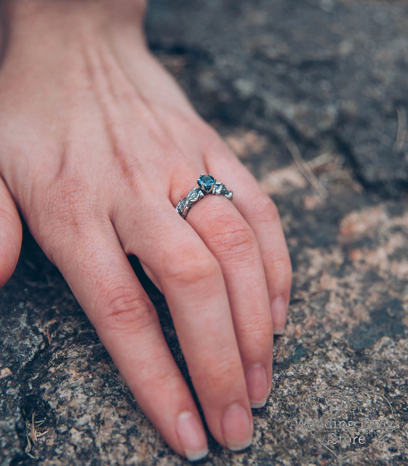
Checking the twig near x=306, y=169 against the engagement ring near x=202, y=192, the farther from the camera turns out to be the twig.
